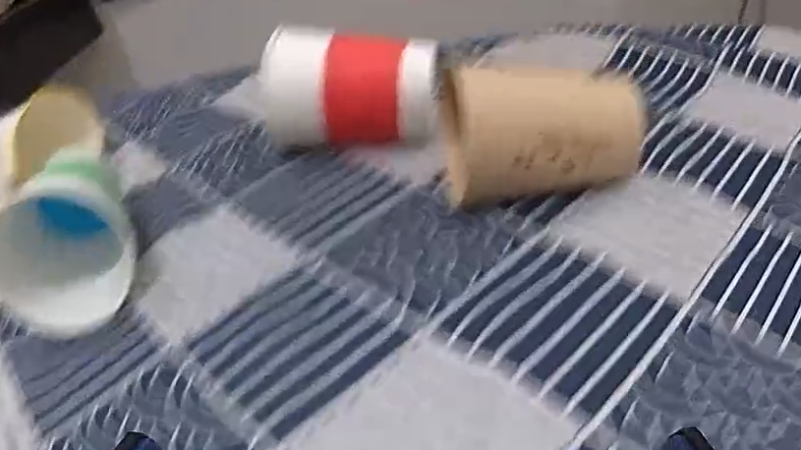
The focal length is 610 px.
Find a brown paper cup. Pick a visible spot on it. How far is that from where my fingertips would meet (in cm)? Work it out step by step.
Where the fingertips would meet: pixel (410, 433), depth ~ 12.9 cm
Brown paper cup: pixel (519, 134), depth ~ 24.7 cm
Ahead = object depth - fingertip depth = 24.7 - 12.9 = 11.8 cm
Right of the fingertips ~ 4.7 cm
Down from the fingertips ~ -9.2 cm
Distance = sqrt(ahead**2 + right**2 + down**2) = sqrt(11.8**2 + 4.7**2 + (-9.2)**2) = 15.7 cm
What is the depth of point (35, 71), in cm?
84.4
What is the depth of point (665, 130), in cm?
31.7
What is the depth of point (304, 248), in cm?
28.2
